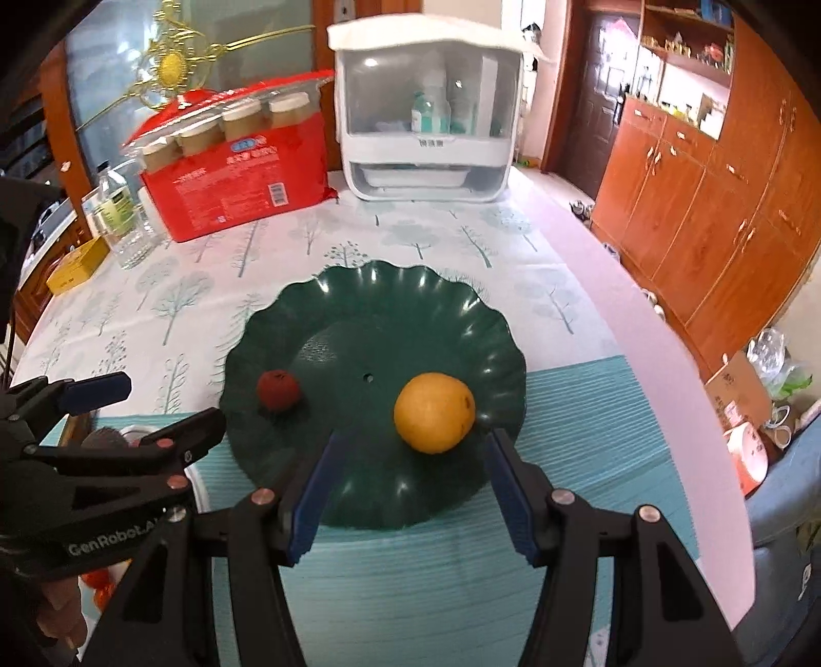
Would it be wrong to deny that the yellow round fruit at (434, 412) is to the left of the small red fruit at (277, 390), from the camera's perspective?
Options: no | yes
no
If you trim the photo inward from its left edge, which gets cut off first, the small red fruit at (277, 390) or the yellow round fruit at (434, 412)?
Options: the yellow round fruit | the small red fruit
the small red fruit
